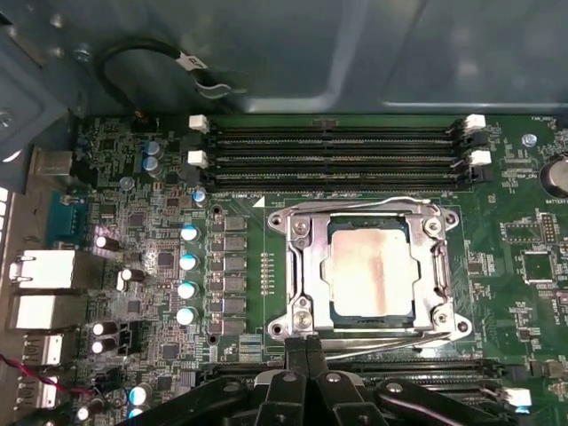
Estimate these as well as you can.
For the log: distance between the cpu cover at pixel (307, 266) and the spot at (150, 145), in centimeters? 10.5 centimeters
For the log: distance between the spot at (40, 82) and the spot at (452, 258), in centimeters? 20.3 centimeters
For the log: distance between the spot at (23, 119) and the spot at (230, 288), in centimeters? 11.1 centimeters
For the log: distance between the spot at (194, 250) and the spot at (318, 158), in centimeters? 8.3 centimeters
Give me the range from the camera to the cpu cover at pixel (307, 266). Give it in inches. 7.0 inches
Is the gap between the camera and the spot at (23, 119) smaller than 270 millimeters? yes
